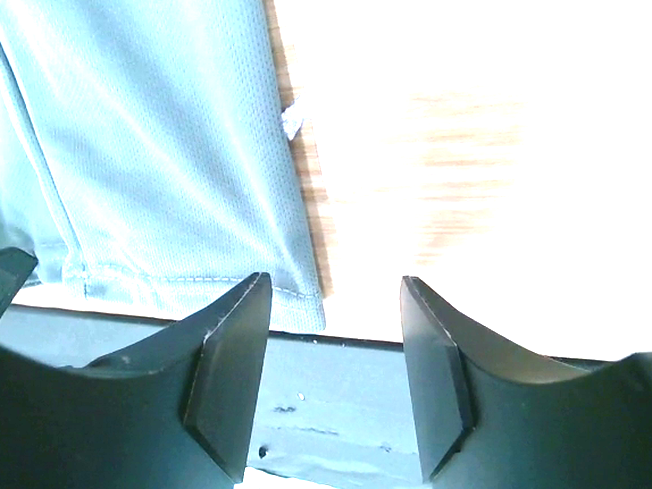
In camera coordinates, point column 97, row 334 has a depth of 25 cm.
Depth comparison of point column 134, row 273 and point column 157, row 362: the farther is point column 134, row 273.
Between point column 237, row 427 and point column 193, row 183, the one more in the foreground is point column 237, row 427.
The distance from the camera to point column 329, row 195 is 15 cm.
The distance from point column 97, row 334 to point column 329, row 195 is 18 cm.
